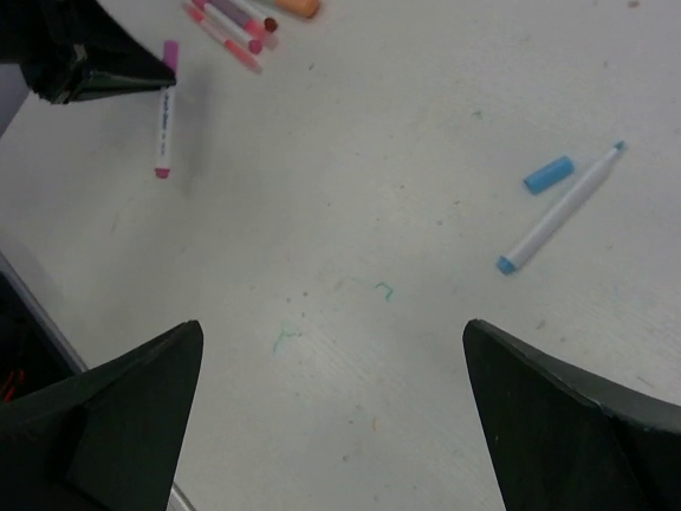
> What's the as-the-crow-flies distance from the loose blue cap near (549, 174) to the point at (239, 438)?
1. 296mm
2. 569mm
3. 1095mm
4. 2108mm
1
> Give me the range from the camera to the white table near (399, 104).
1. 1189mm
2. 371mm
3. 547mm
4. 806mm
2
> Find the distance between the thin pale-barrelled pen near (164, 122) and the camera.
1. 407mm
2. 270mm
1
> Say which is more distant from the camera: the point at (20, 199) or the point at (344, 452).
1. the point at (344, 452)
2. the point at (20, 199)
2
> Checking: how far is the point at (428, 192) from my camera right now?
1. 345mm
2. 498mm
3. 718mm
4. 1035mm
1
